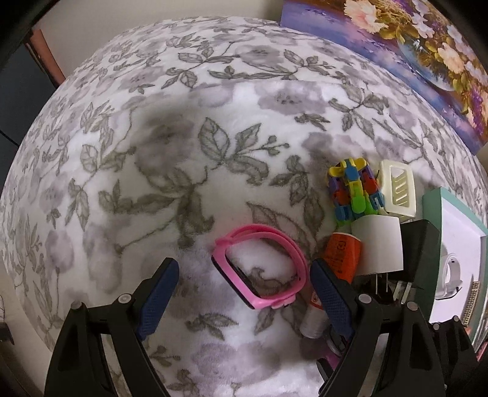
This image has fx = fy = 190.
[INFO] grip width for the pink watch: 4.8 cm
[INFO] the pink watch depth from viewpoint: 10.5 cm
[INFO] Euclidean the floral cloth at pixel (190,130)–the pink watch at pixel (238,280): 13.0 cm
